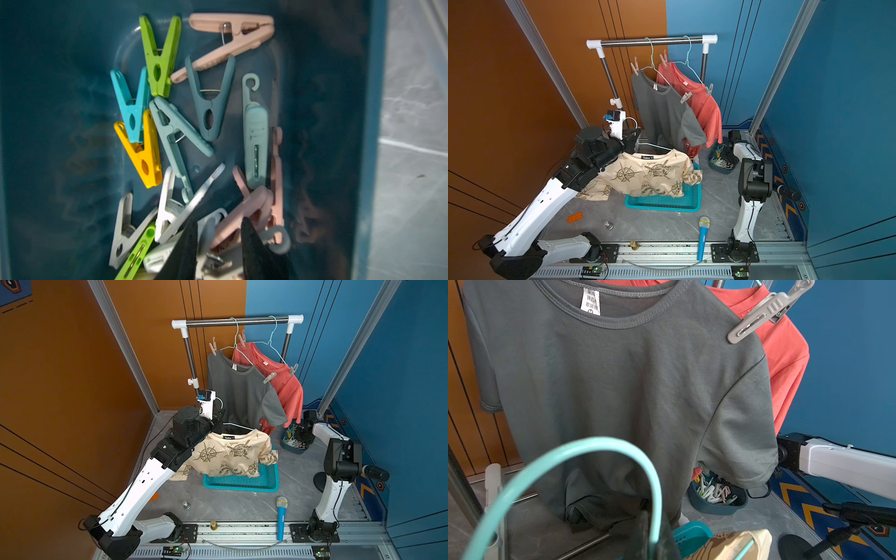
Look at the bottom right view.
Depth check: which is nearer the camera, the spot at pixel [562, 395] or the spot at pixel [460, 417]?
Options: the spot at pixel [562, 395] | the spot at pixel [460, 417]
the spot at pixel [562, 395]
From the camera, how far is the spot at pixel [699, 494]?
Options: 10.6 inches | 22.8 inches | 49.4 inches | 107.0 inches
22.8 inches
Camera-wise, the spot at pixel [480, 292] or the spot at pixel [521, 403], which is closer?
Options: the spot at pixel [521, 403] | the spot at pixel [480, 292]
the spot at pixel [480, 292]
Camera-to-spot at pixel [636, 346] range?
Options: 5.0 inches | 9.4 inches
9.4 inches
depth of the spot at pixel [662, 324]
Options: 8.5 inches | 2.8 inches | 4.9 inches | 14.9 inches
8.5 inches
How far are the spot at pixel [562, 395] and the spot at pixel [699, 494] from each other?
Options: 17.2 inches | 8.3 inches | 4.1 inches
17.2 inches
